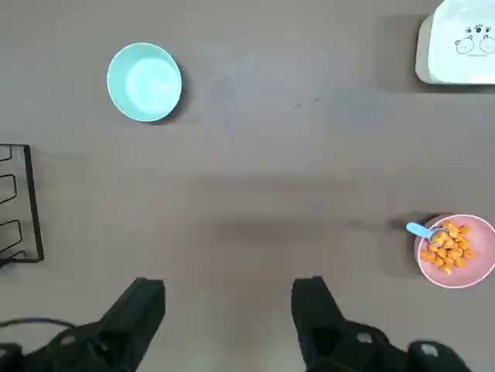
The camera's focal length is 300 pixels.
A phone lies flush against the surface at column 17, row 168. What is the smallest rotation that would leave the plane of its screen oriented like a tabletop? approximately 1 degree
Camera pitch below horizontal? approximately 79 degrees
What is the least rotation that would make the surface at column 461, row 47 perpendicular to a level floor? approximately 88 degrees
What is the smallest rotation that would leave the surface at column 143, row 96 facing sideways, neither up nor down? approximately 87 degrees
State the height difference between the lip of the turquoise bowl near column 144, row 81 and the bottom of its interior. approximately 0.039 m
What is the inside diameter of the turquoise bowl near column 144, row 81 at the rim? approximately 0.113 m
